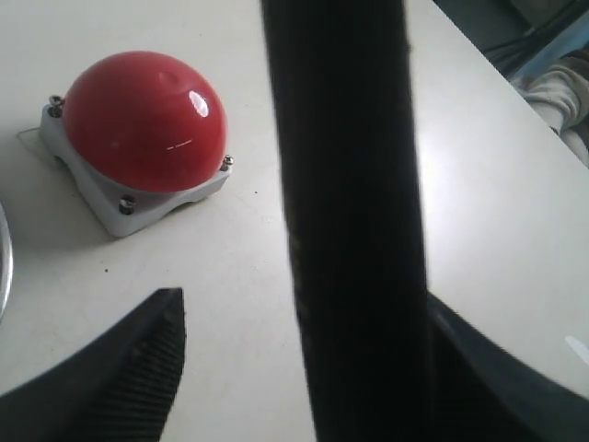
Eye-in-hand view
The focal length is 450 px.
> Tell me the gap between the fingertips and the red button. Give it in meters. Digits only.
0.155
